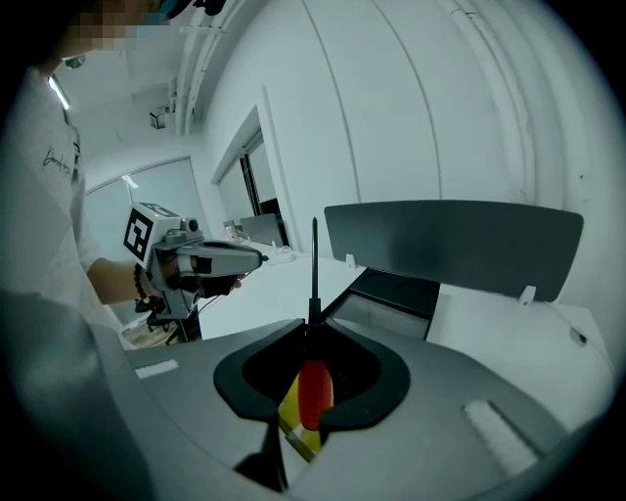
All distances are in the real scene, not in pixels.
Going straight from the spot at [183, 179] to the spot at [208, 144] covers 75 centimetres.
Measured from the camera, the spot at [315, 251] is 14 centimetres away.
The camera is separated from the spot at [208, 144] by 175 centimetres.
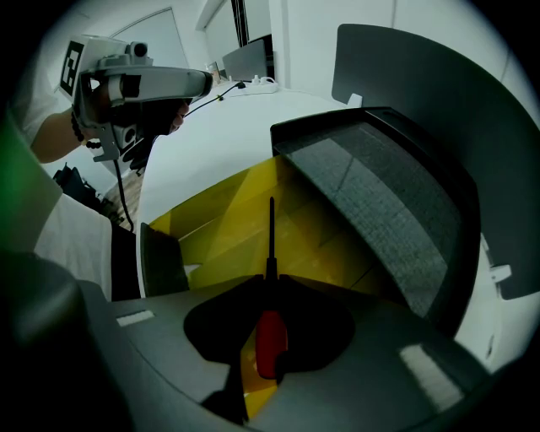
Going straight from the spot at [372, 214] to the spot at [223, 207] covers 14 centimetres.
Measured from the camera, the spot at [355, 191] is 8 centimetres away.
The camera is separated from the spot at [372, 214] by 7 centimetres.
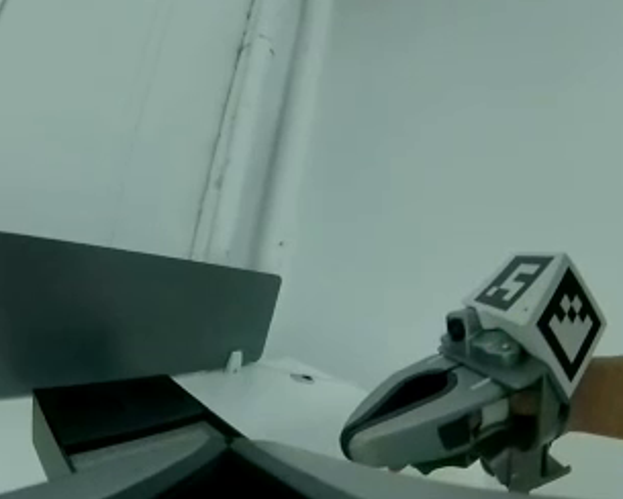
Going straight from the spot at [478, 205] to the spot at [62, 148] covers 95 centimetres.
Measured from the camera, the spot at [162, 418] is 30 centimetres away.
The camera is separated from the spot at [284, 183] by 85 centimetres.
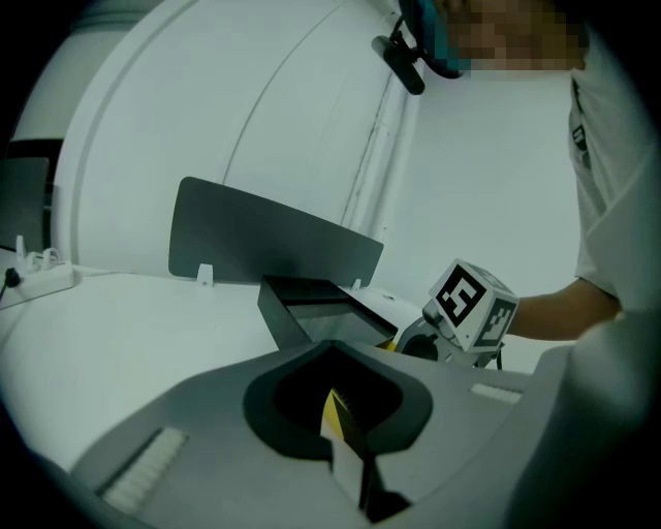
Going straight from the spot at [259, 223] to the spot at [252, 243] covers 6 centimetres.
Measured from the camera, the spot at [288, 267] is 48 centimetres away.
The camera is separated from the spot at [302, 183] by 54 centimetres.
